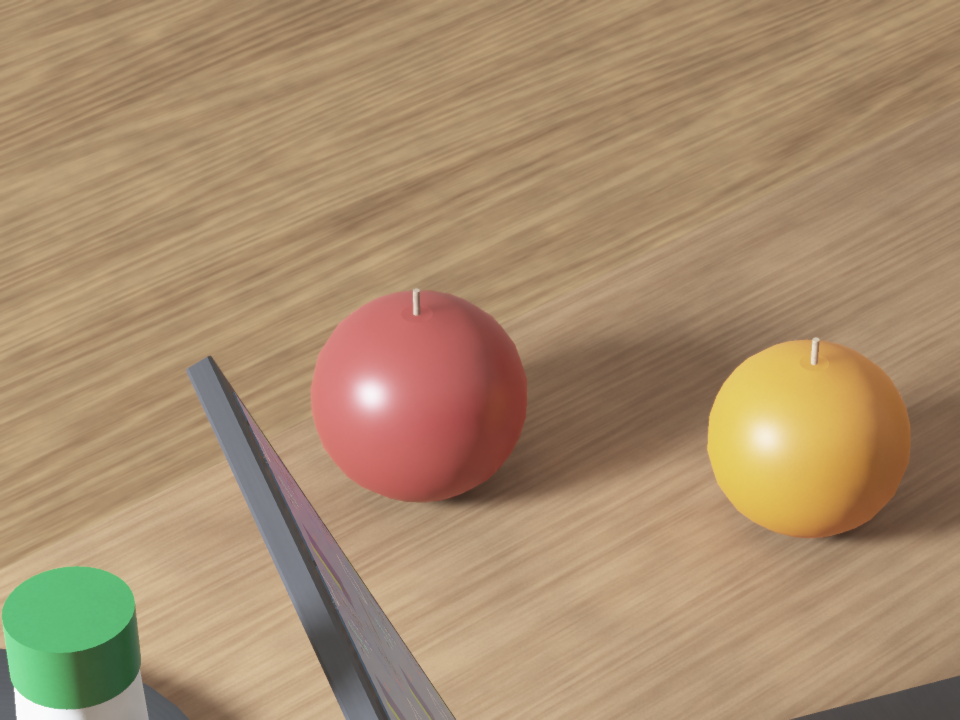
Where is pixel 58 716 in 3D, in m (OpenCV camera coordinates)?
(-0.095, 0.081, 0.615)

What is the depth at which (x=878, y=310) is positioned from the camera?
1117 millimetres

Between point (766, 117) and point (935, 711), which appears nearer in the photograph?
point (935, 711)

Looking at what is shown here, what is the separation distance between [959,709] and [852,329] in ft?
0.785

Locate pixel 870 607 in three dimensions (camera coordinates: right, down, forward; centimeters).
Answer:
(13.8, 8.8, 96.6)

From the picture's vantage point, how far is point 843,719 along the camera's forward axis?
901 mm

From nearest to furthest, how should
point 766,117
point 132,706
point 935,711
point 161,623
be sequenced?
point 132,706 → point 935,711 → point 161,623 → point 766,117

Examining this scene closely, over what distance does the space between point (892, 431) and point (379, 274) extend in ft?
5.529

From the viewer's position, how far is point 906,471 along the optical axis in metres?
1.029

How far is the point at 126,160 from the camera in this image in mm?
2808

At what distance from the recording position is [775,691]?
0.930 metres

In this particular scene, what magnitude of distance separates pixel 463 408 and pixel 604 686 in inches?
4.48

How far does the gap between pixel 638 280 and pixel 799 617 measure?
0.220 meters

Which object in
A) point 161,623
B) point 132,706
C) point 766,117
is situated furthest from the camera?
point 766,117

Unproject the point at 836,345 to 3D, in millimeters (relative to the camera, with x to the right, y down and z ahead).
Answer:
(129, -5, 987)

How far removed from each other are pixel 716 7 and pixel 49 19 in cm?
75.0

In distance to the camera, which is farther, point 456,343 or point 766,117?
point 766,117

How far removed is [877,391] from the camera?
0.968 meters

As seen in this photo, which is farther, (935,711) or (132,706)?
(935,711)

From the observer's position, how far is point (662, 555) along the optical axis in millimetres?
990

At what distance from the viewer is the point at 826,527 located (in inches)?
38.27

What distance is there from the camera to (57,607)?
0.616 m

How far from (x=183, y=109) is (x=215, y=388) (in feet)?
7.194
